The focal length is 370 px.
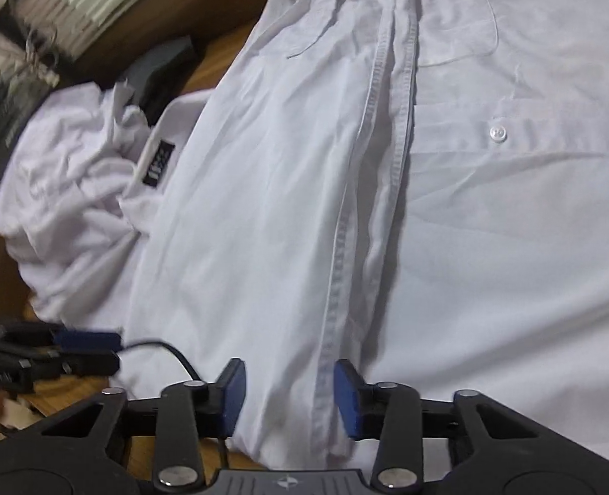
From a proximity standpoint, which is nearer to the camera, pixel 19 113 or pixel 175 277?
pixel 175 277

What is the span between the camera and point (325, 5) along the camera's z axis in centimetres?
30.1

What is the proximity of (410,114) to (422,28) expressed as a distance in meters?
0.10

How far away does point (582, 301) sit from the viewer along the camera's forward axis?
0.445 feet

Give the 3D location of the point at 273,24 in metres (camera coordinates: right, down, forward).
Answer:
(-0.027, -0.214, 0.316)

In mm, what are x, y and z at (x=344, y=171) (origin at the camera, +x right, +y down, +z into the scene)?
(23, -44, 214)

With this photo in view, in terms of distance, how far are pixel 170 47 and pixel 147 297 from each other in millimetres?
447

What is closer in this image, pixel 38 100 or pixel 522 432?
pixel 522 432

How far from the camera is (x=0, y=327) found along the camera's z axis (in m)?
0.21

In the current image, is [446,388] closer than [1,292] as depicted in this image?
Yes

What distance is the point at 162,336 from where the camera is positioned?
0.811 feet

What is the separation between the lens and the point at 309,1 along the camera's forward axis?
1.042ft

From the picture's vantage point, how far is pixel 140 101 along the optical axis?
1.499ft

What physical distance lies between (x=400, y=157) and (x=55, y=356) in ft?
0.83

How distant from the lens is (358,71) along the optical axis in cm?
25.0

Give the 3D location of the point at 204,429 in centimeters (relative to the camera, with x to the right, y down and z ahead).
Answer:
(-2.5, 4.6, 8.6)

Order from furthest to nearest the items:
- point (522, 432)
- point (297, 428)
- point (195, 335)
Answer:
point (195, 335) > point (297, 428) > point (522, 432)

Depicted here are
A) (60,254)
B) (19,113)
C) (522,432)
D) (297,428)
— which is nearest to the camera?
(522,432)

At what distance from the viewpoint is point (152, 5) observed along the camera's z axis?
1.536 feet

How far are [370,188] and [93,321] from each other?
0.969 ft

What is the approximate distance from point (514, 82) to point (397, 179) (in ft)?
0.34

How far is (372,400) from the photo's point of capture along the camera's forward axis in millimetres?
94

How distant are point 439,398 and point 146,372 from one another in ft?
0.67
